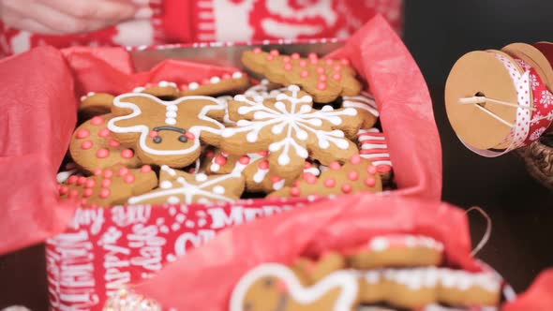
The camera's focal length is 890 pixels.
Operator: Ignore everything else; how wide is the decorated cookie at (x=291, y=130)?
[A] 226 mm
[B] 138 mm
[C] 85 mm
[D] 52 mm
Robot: C
